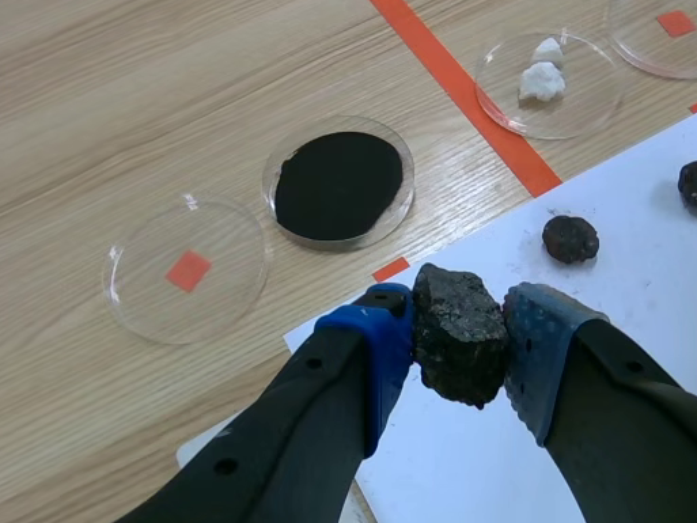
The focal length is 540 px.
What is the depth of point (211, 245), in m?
0.31
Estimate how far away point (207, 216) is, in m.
0.32
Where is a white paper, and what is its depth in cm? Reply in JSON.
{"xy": [680, 333], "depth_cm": 26.6}
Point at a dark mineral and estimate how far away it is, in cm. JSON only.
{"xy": [455, 330], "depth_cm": 13.5}
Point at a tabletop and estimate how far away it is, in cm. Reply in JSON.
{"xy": [110, 116], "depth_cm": 36.6}
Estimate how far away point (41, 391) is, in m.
0.28
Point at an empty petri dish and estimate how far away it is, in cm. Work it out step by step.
Location: (188, 268)
Edge pixels: (121, 322), (257, 223)
Size in the image = sqrt((257 - 121)**2 + (322 - 223)**2) = 168 px
Actual size ~ 9.4 cm
Depth = focal length * actual size / size in the image = 540 * 9.4 / 168 = 30.2 cm
